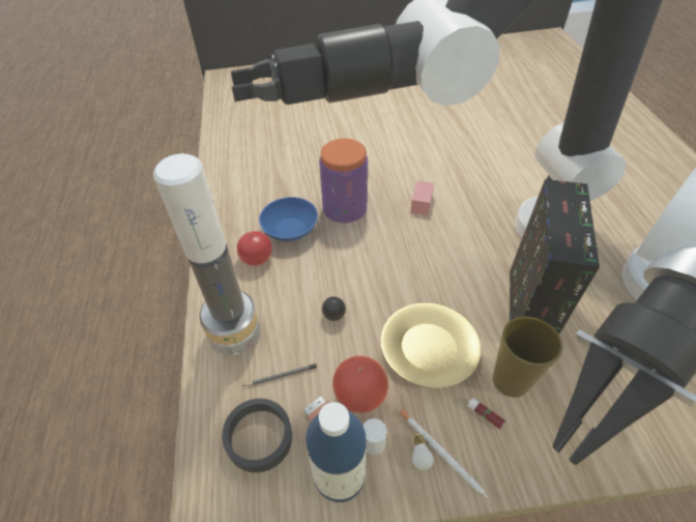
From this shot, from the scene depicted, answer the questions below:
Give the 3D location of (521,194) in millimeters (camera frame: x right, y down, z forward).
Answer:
(340, -132, 965)

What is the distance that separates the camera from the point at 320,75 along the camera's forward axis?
1.712ft

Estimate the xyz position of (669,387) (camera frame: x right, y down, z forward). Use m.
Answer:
(0.287, 0.114, 0.448)

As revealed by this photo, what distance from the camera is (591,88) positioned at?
0.656 meters

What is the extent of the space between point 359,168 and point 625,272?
0.468m

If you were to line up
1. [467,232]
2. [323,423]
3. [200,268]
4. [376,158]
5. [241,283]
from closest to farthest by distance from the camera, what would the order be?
[323,423] → [200,268] → [241,283] → [467,232] → [376,158]

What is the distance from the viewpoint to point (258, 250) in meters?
0.812

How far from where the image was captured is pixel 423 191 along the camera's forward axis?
92.6cm

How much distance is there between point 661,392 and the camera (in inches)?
17.71

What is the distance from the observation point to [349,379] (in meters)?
0.631

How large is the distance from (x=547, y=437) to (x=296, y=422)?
336 mm

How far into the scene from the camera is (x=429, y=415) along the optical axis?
67.0cm

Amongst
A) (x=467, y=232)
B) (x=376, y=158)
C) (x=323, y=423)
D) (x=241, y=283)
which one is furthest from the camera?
(x=376, y=158)

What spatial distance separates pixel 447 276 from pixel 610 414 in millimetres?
395

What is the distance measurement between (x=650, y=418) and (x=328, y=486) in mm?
445

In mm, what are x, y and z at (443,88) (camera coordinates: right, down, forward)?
(107, -194, 545)

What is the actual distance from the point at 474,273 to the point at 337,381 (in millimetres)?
332

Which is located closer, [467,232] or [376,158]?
[467,232]

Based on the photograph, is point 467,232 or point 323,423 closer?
point 323,423

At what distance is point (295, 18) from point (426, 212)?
72.4cm

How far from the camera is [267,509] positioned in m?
0.590

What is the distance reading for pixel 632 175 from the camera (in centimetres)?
99.5
